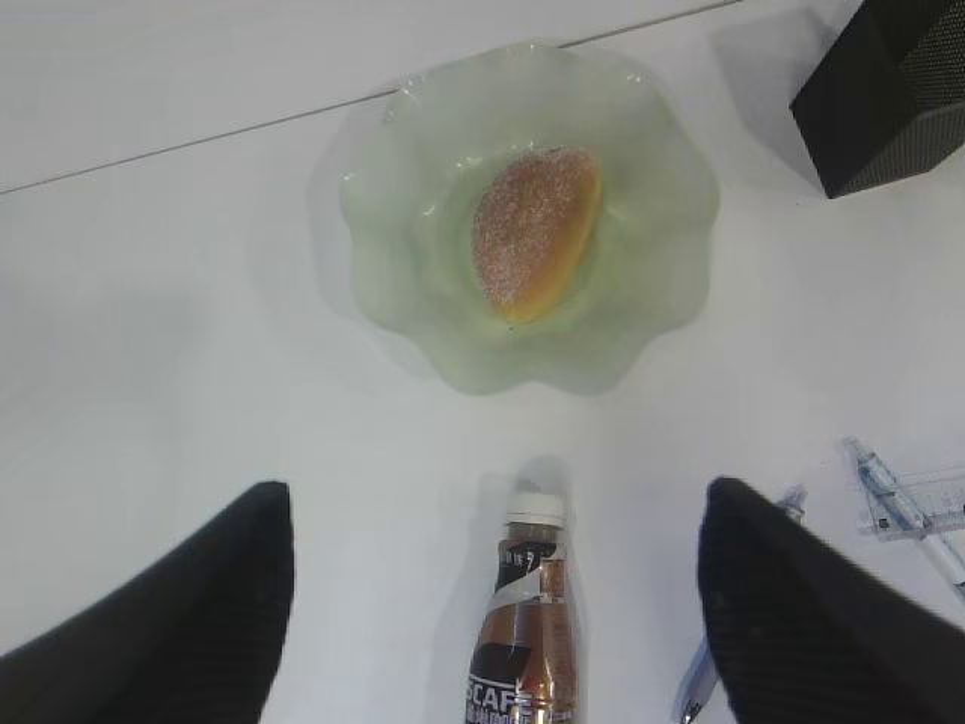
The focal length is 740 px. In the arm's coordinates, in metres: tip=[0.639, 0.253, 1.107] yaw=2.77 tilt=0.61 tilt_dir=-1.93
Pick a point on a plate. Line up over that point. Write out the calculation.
Plate: pixel (665, 287)
Where the gripper would land: (492, 524)
Offset right in the image ≈ 0.102 m
Offset up in the image ≈ 0.138 m
Image right, in the arm's axes = (cos(yaw), sin(yaw)) = (cos(2.77), sin(2.77)) = (-0.932, 0.363)
Image up, in the arm's axes = (-sin(yaw), cos(yaw)) = (-0.363, -0.932)
Move = offset right · image right + offset up · image up = 0.102 · (-0.932, 0.363) + 0.138 · (-0.363, -0.932) = (-0.145, -0.092) m
New position = tip + move = (0.639, 0.253) + (-0.145, -0.092) = (0.494, 0.161) m
Distance to move = √((-0.145)² + (-0.092)²) = 0.172 m
Lined up before moving (within 0.02 m)? 0.172 ≥ 0.02, so no
